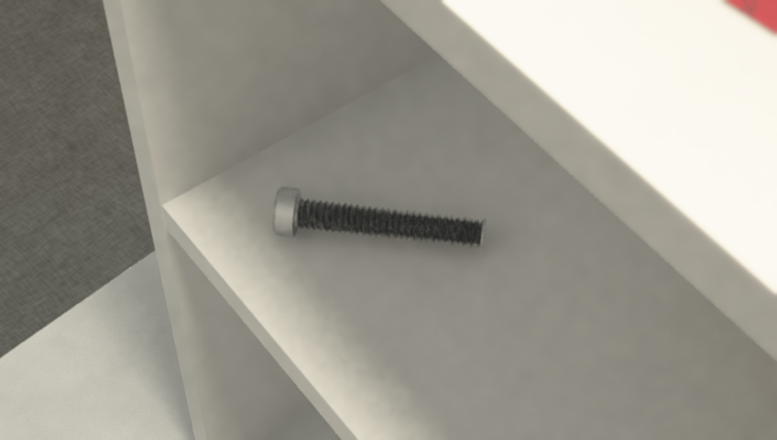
<question>Which has the larger depth value, point (184,325) or the bolt at (368,220)?</question>
<answer>point (184,325)</answer>
<question>Which has the larger depth value, point (107,70) or point (464,252)?</question>
<answer>point (107,70)</answer>
<question>Which has the larger depth value, point (287,139) or point (569,387)?</question>
<answer>point (287,139)</answer>
<question>Kindly provide the distance between the bolt at (368,220) and point (287,139). Roughly is fine. Say it as you would aloud.</question>
<answer>two inches</answer>
<question>Depth estimate for point (447,324), please. Roughly is fine. Say it as you would aloud.</question>
<answer>sixteen inches</answer>
<question>How far is point (175,220) from where the picture was taken? Roughly is fine. Say it as you would aloud.</question>
<answer>sixteen inches</answer>
<question>What is the true 3D distance from point (569,387) to point (175,220)? Roughly is fine. Say it as you would aloud.</question>
<answer>five inches</answer>
